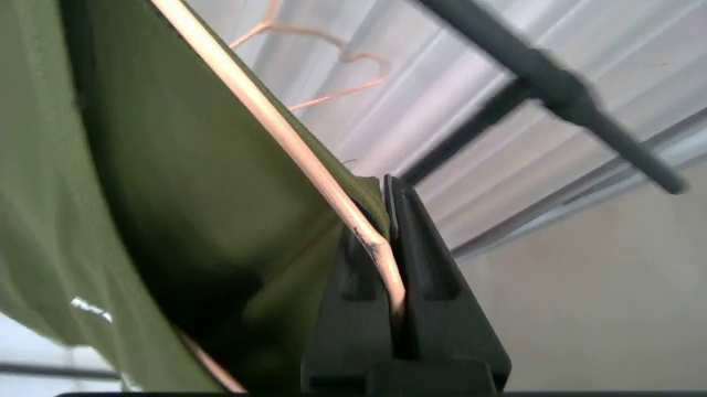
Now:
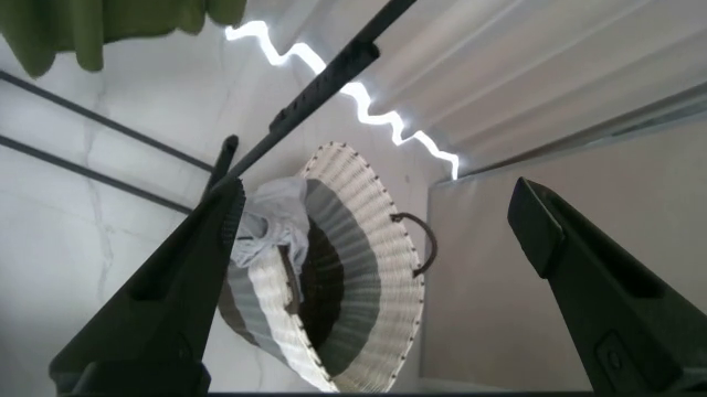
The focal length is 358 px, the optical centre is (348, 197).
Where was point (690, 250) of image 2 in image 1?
[658, 315]
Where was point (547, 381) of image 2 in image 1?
out of view
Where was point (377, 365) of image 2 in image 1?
out of view
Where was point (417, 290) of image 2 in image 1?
out of view
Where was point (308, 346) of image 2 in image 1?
out of view
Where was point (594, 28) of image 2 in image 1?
[517, 130]
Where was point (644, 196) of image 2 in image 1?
[604, 266]
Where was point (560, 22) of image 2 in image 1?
[488, 131]
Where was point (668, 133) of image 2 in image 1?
[606, 204]
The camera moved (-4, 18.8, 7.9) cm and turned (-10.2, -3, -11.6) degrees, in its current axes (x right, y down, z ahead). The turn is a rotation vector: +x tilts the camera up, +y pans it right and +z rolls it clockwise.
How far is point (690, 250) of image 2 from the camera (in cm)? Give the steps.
Same point in image 1: (658, 315)
Lens distortion: too large to triangulate
Depth by eye ≈ 90.0 cm
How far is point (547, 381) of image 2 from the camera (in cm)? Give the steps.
Same point in image 1: out of view, so can't triangulate
Depth by eye ≈ 100.5 cm
